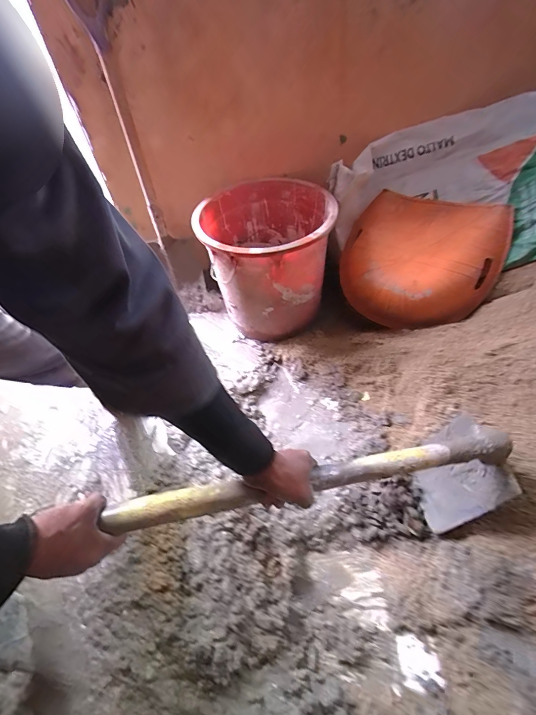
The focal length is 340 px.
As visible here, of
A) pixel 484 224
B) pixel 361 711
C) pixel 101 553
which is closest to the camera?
pixel 101 553

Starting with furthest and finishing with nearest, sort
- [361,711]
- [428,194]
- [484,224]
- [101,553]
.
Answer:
[428,194] > [484,224] > [361,711] > [101,553]

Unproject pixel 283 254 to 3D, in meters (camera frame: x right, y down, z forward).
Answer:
(0.038, -0.262, 0.870)

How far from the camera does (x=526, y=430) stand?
0.71 metres

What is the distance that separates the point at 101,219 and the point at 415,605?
0.86 metres

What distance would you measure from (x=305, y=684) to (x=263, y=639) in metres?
0.10

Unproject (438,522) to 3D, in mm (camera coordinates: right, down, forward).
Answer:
(359, 348, 721)

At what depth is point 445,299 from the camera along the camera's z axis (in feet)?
3.12

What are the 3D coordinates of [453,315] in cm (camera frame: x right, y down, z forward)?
(52.7, -11.9, 97.5)

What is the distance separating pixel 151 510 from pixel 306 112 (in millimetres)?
1079

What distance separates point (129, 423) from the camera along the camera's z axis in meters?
1.03

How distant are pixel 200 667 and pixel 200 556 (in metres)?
0.17

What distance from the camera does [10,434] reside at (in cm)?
103.5

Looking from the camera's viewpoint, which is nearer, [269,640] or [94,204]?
[94,204]

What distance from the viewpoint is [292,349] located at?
1.10 meters

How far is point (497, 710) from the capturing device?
57.2cm

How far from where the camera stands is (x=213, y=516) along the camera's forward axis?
29.90 inches

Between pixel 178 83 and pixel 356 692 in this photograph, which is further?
pixel 178 83

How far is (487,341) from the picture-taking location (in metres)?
0.81

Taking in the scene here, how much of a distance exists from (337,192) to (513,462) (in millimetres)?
823

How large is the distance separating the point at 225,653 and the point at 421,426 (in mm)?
610

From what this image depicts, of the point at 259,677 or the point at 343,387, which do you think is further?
the point at 343,387

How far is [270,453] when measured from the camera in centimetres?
45.5
